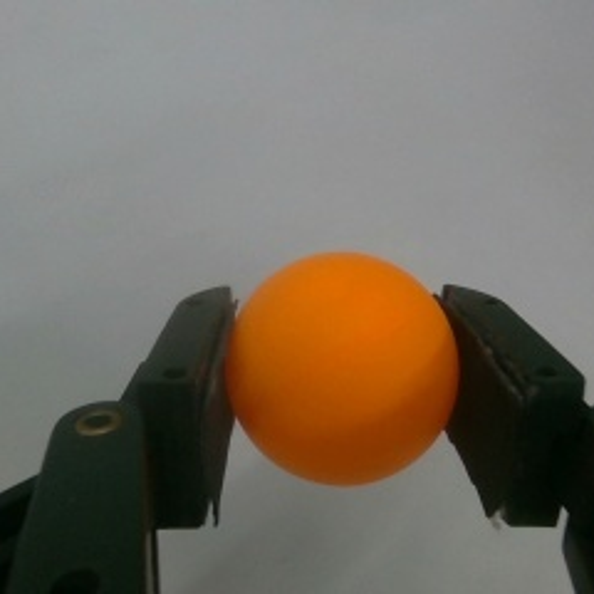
Width-wise, the orange ball comes in at 4 centimeters.
The orange ball has a depth from the camera of 8 centimeters.
